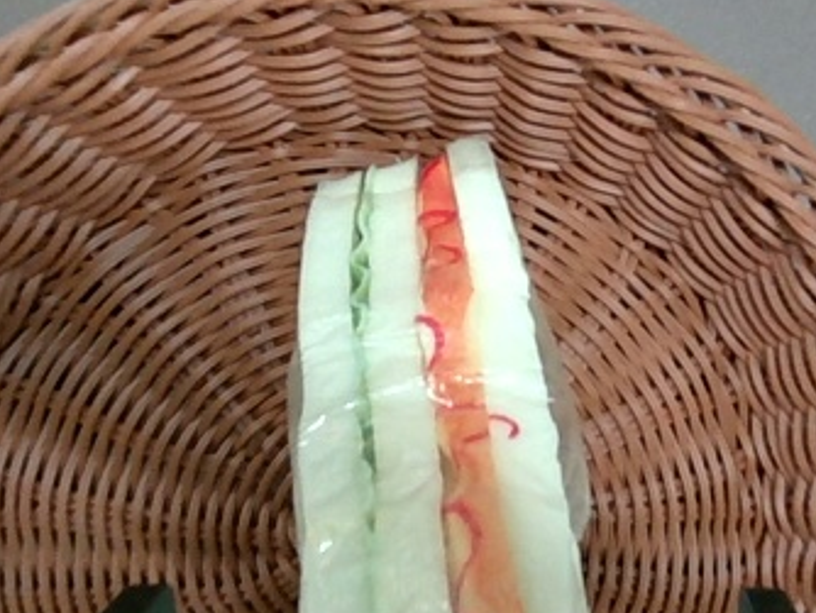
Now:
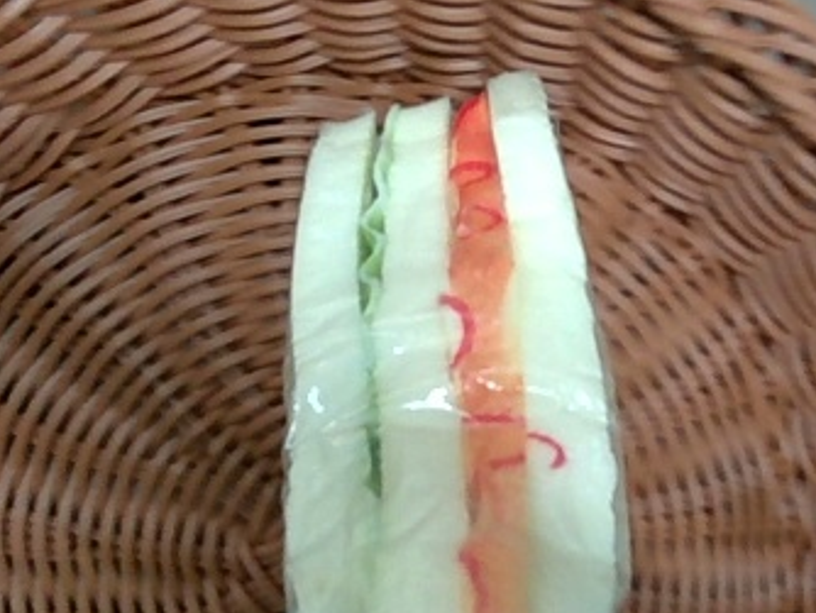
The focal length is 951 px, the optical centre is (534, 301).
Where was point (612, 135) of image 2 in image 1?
[601, 184]
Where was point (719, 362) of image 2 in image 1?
[691, 374]
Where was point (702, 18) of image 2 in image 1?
[674, 96]
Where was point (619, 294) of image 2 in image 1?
[606, 317]
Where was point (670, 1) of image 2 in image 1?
[649, 82]
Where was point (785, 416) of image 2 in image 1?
[747, 420]
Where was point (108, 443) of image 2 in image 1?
[178, 439]
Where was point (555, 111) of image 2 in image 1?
[554, 164]
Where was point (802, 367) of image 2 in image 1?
[760, 379]
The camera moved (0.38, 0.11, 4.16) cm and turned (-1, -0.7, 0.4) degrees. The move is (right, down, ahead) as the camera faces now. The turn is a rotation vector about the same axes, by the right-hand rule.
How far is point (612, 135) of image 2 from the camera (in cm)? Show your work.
Same point in image 1: (601, 184)
Lens distortion: small
Corrected for the turn = (601, 184) rotated by (1, 0.7, -0.4) degrees = (612, 166)
Parallax in y = 166 − 135 = 31 px
Pixels from centre = 166 − 301 = -135 px
Depth = (focal length × move down − pixels from centre × move ahead) ÷ parallax = (951 × 0.11 − (-135) × 4.16) ÷ 31 = (104.61 − (-561.6)) ÷ 31 = 666.21 ÷ 31 = 21.5 cm
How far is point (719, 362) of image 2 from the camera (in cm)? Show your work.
Same point in image 1: (691, 374)
Lens distortion: small
Corrected for the turn = (691, 374) rotated by (1, 0.7, -0.4) degrees = (703, 356)
Parallax in x = 703 − 719 = -16 px
Pixels from centre = 703 − 534 = 169 px
Depth = (focal length × move right − pixels from centre × move ahead) ÷ parallax = (951 × 0.38 − 169 × 4.16) ÷ (-16) = (361.38 − 703.04) ÷ (-16) = -341.66 ÷ (-16) = 21.4 cm
